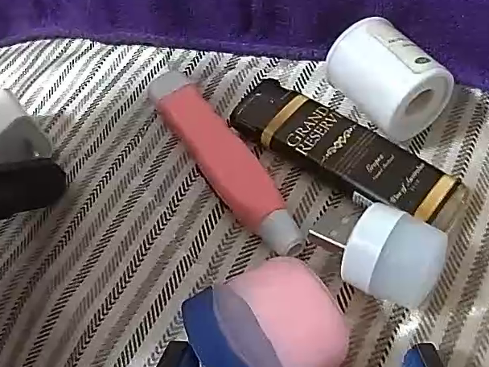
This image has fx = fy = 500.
longest side of the white cylinder at pixel x=378, y=66 - 0.04 meters.
Euclidean distance the pink tube at pixel x=221, y=154 to the white cylinder at pixel x=378, y=66 - 0.05 meters.
